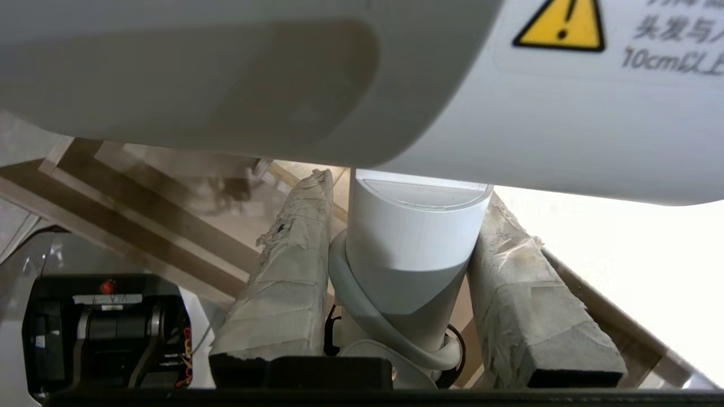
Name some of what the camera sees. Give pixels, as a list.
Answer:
- white hair dryer (418, 237)

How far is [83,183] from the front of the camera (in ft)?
2.024

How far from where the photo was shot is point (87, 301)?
736 millimetres

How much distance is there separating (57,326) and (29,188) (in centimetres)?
33.9

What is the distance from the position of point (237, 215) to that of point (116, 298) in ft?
0.974

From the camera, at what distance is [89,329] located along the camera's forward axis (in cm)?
74.2

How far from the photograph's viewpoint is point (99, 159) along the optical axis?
655mm

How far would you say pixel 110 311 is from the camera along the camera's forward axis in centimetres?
75.0

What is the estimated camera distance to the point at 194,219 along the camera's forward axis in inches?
28.87

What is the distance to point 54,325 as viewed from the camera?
2.389 feet

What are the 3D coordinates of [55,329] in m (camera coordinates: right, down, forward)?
(-0.607, 0.241, 0.731)

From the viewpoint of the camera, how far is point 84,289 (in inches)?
28.90

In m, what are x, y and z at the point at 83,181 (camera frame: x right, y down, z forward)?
(-0.470, -0.045, 0.620)
